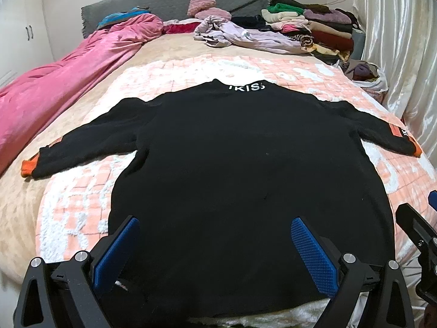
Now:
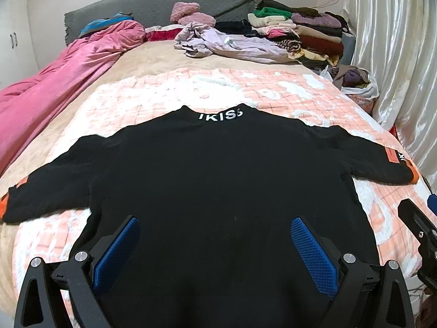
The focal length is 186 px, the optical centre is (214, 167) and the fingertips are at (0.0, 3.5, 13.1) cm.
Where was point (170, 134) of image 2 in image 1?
[206, 98]
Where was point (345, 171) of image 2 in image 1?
[353, 130]
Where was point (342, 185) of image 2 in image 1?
[351, 141]
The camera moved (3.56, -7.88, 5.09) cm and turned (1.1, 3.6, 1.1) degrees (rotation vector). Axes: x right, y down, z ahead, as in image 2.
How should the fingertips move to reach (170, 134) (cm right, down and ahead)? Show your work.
In image 1: (206, 98)
Lens distortion: too large to triangulate
Depth ≈ 32.2 cm
Right of the camera ≈ -7.7 cm
Down from the camera ≈ -5.9 cm
From the fingertips = (right, down, depth) - fingertips = (-7.7, -5.9, 32.2) - (0.0, 3.5, 13.1) = (-7.7, -9.4, 19.1) cm
Would closing now pinch that exact spot? no
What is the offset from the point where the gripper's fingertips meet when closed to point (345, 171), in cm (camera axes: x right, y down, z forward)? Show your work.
In image 1: (353, 130)
Lens distortion: too large to triangulate
Depth ≈ 25.9 cm
Right of the camera ≈ 22.5 cm
Down from the camera ≈ 0.6 cm
From the fingertips = (right, down, depth) - fingertips = (22.5, 0.6, 25.9) - (0.0, 3.5, 13.1) = (22.5, -2.9, 12.8) cm
Would closing now pinch that exact spot? no
